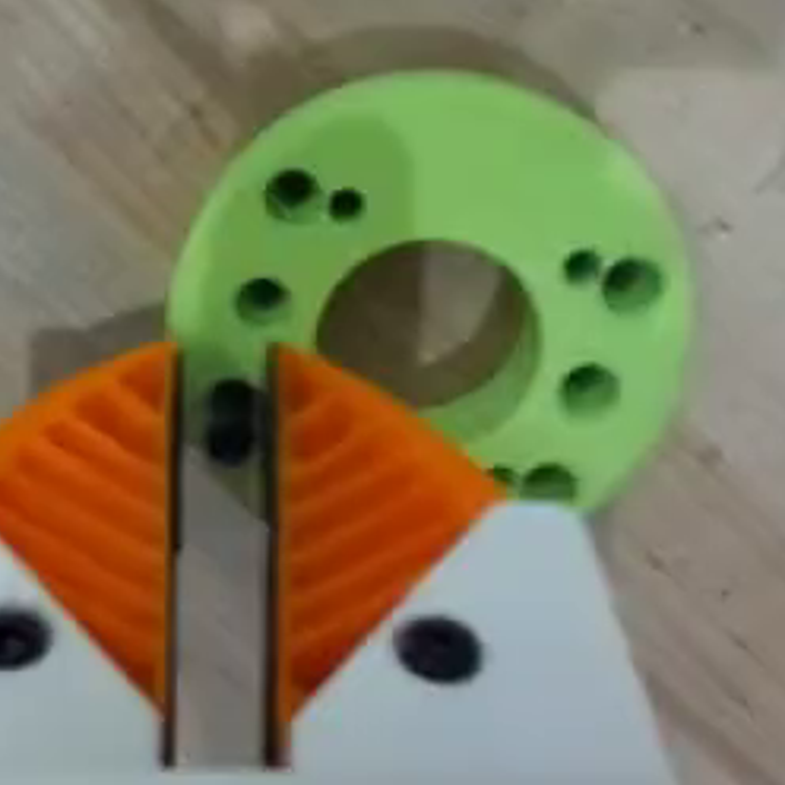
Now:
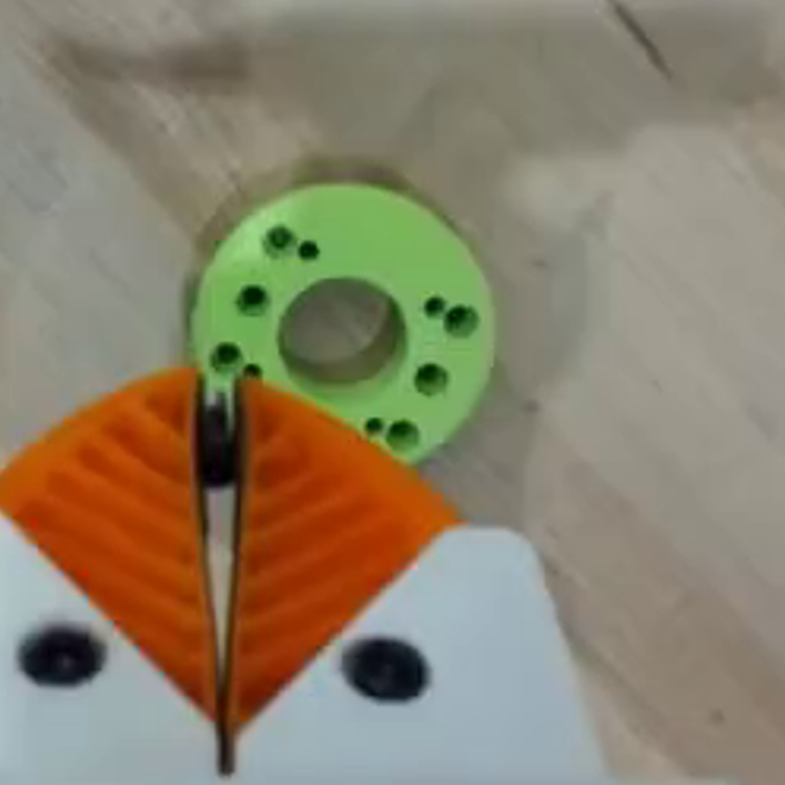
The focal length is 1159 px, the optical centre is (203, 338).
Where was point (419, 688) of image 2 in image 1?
on the gripper
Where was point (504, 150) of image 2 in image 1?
[662, 30]
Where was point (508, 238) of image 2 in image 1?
[668, 184]
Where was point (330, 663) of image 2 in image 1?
on the gripper
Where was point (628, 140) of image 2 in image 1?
out of view
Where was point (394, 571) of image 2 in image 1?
on the gripper
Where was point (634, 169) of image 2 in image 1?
out of view
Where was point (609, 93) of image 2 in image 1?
out of view
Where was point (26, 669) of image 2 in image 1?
on the gripper
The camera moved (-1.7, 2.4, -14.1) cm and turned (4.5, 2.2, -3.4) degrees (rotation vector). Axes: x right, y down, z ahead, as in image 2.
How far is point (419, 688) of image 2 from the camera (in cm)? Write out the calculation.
In image 1: it moves with the camera, so can't triangulate
Depth: about 11.7 cm
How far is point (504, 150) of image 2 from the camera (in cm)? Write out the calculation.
In image 1: (662, 30)
Lens distortion: small
With the camera's turn undone = (662, 30) rotated by (-4.5, -2.2, 3.4) degrees = (618, 155)
Shift in x = 618 - 504 = 114 px
Pixels from centre = 618 - 203 = 415 px
Depth = (focal length * move right - pixels from centre * move ahead) / shift = (1159 * (-1.7) - 415 * (-14.1)) / 114 = (-1970.3 - (-5851.5)) / 114 = 3881.2 / 114 = 34.0 cm
